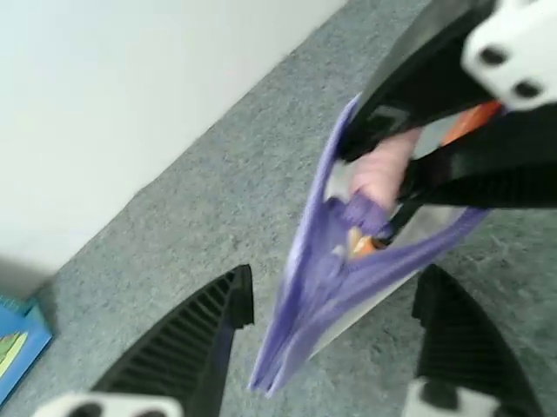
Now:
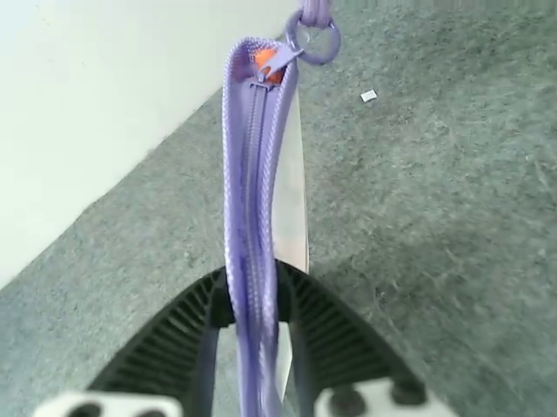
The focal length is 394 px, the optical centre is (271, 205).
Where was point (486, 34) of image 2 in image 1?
hidden
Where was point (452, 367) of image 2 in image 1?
hidden
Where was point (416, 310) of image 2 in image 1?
hidden
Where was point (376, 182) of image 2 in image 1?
hidden
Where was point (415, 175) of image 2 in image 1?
hidden
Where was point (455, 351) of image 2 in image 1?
hidden
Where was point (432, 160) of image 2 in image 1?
hidden
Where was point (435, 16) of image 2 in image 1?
hidden
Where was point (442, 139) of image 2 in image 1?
hidden
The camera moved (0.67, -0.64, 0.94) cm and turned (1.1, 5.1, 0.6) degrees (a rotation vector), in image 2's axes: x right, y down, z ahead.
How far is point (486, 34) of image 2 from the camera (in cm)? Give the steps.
In image 1: hidden, so can't triangulate
Depth by eye ≈ 32.0 cm
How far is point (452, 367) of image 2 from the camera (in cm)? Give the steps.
In image 1: hidden, so can't triangulate
Depth by eye ≈ 23.7 cm
